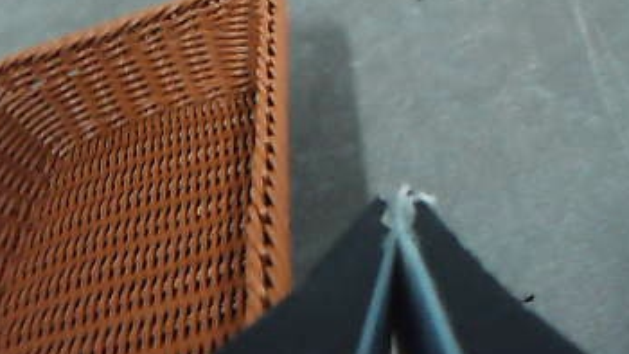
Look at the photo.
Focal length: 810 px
The wicker basket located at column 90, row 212 right of the gripper? Write 1 for yes and 0 for no.
=> 0
0.4 m forward along the gripper axis — would that still leave it short of the wicker basket? Write 1 for yes and 0 for no.
=> 0
